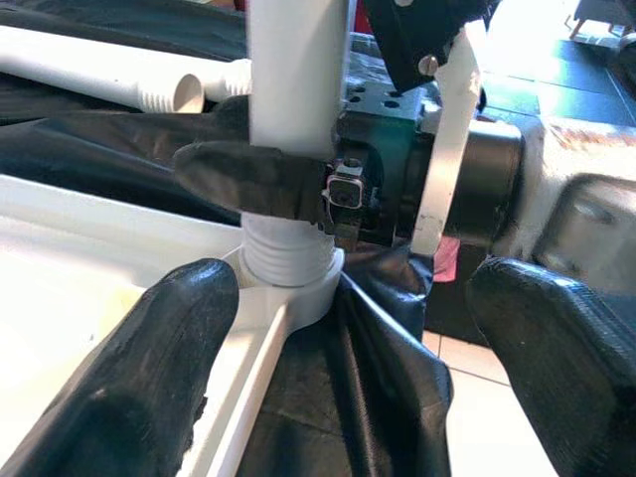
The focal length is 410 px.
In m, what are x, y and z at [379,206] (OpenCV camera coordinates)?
(0.020, -0.012, 0.142)

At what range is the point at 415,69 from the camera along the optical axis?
11.9 centimetres

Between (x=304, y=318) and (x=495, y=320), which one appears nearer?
(x=495, y=320)

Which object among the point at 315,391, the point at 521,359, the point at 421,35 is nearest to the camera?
the point at 521,359

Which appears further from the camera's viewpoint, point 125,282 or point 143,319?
point 125,282

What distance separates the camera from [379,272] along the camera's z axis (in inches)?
9.92

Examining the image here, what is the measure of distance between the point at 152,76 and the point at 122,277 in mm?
219

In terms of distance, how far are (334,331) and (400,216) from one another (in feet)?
0.304

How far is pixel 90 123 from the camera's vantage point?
0.316m

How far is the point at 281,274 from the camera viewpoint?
19.2 cm

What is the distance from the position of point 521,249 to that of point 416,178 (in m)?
0.044

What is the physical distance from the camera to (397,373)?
0.182m

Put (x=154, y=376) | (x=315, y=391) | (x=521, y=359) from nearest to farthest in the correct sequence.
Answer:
(x=154, y=376) → (x=521, y=359) → (x=315, y=391)

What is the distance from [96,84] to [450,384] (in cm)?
36.4

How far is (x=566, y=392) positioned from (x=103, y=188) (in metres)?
0.301

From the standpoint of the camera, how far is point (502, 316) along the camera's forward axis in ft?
0.291

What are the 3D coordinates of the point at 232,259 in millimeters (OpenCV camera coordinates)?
(-47, 11, 207)

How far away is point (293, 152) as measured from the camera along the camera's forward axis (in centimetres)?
14.7

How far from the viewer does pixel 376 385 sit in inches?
7.46

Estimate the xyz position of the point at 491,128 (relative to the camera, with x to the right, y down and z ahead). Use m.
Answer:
(0.057, -0.037, 0.135)

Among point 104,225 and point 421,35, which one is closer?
point 421,35

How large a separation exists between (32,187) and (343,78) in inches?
7.99

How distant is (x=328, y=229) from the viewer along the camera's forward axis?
14.9cm
